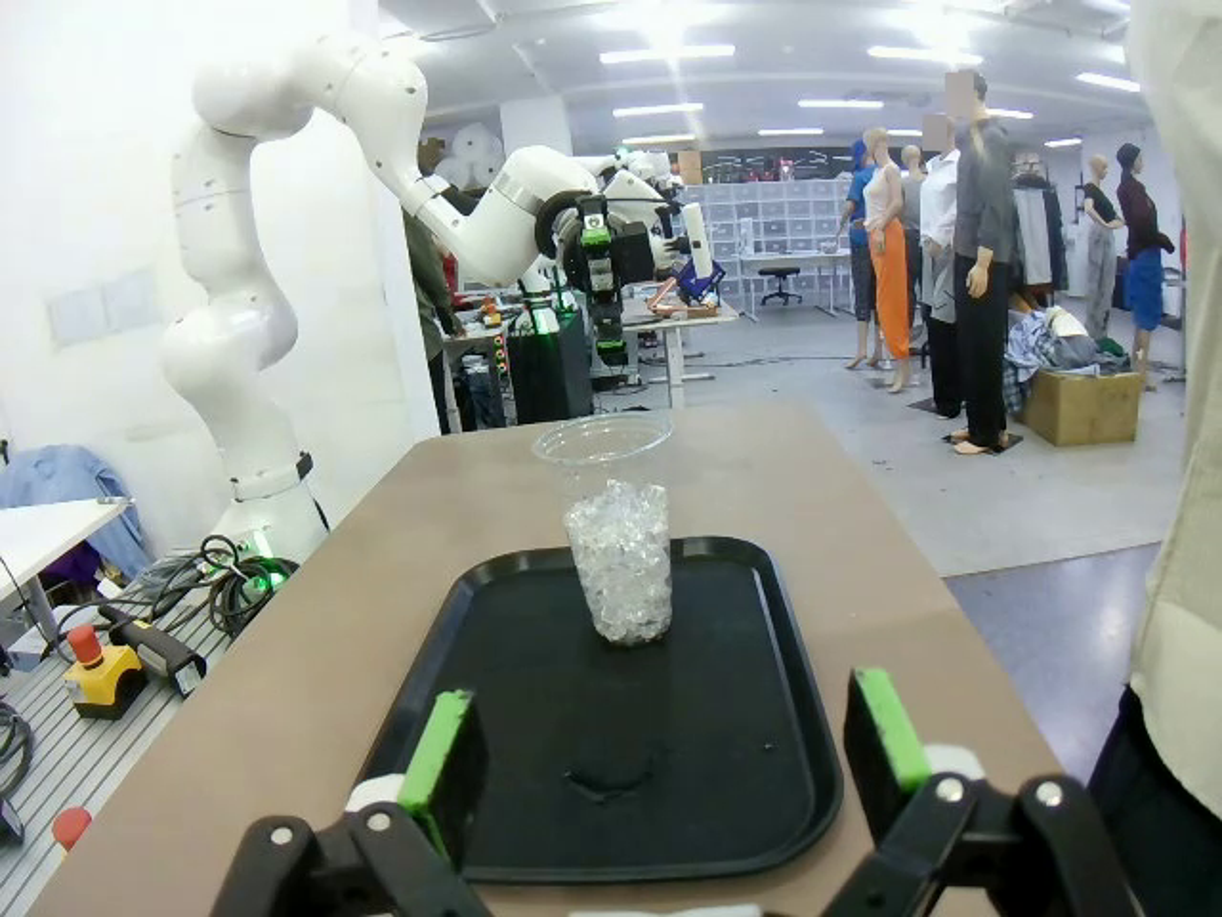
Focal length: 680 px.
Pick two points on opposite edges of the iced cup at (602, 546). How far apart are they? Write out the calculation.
Actual size ~ 15.2 cm
Endpoints: (602, 417), (602, 635)
Apparent size = 635 - 417 = 218 px
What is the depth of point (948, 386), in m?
3.487
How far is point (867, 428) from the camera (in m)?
3.471
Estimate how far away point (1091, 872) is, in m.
0.067
